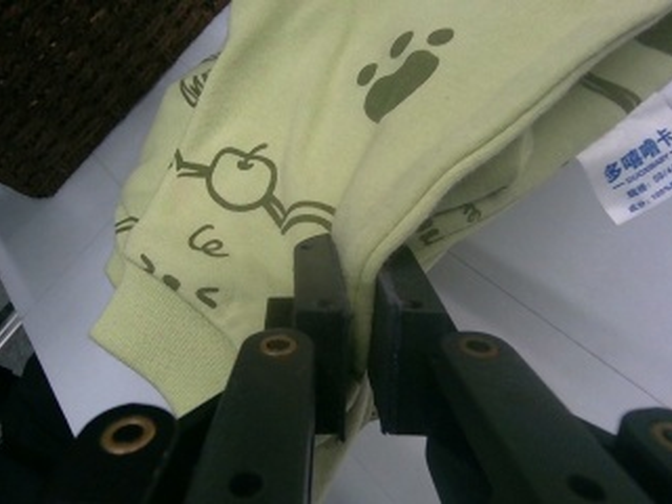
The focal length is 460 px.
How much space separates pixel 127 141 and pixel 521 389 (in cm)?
31.3

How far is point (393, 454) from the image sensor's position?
0.18 meters

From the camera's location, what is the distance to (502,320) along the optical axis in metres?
0.19

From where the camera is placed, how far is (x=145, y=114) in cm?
31.1

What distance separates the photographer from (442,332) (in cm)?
7.8

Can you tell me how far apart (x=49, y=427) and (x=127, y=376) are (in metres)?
0.14

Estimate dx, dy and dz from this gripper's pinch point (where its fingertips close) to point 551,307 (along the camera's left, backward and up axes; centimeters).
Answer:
(-8.4, -7.3, -1.4)

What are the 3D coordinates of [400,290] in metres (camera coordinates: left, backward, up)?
(-0.011, -0.082, -0.007)

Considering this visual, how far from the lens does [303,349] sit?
0.07m

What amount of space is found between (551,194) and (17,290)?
0.32m

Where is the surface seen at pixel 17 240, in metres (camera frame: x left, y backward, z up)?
(0.227, -0.308, 0.008)

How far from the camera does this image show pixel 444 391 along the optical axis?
7.0 cm

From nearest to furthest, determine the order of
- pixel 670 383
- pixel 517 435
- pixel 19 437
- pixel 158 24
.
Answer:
1. pixel 517 435
2. pixel 670 383
3. pixel 158 24
4. pixel 19 437

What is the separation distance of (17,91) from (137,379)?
188 mm

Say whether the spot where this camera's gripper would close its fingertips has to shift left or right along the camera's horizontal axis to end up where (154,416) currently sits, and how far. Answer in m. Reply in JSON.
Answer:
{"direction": "left", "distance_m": 0.026}

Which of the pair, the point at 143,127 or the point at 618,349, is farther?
the point at 143,127

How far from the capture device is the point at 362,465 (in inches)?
7.31

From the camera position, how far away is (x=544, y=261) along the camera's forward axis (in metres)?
0.19

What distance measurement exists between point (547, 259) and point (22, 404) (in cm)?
37.6

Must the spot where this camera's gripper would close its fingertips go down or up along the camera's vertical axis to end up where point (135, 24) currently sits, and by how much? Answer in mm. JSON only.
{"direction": "up", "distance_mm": 157}

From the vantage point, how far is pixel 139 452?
0.176 ft

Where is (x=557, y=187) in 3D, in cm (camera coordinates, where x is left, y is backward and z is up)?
(-9.5, -20.2, 2.8)

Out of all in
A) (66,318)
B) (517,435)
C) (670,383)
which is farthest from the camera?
(66,318)

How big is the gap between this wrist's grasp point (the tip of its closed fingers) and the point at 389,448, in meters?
0.10

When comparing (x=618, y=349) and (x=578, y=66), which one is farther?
(x=618, y=349)
